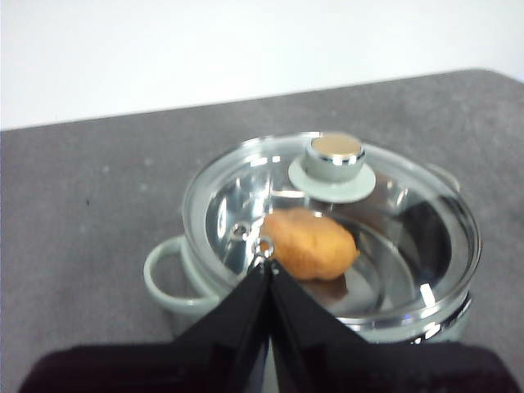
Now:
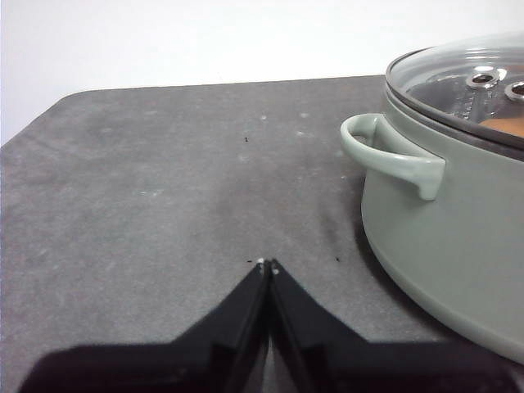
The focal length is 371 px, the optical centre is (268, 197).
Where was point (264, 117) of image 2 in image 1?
[106, 168]
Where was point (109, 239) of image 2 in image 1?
out of view
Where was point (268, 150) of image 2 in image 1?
[112, 213]
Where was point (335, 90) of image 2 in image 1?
[179, 126]
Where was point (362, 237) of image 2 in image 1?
hidden
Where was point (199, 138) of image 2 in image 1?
[36, 206]
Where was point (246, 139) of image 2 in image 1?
[87, 202]
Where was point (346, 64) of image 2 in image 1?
[188, 94]
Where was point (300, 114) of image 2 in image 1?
[145, 160]
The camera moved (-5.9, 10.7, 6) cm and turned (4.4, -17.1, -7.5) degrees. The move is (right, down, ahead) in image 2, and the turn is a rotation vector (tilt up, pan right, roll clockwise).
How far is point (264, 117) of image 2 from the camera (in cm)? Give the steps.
Same point in image 1: (106, 168)
Lens distortion: small
Corrected for the turn = (106, 168) rotated by (-4.4, 17.1, 7.5) degrees = (229, 186)
Parallax in y = 186 - 117 = 69 px
Pixels from centre = 186 - 197 = -11 px
Depth = (focal length × move down - pixels from centre × move ahead) / parallax = (371 × 10.7 - (-11) × 6) / 69 = (3969.7 - (-66)) / 69 = 4035.7 / 69 = 58.5 cm
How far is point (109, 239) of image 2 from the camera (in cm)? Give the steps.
Same point in image 1: out of view, so can't triangulate
Estimated depth ≈ 34.0 cm
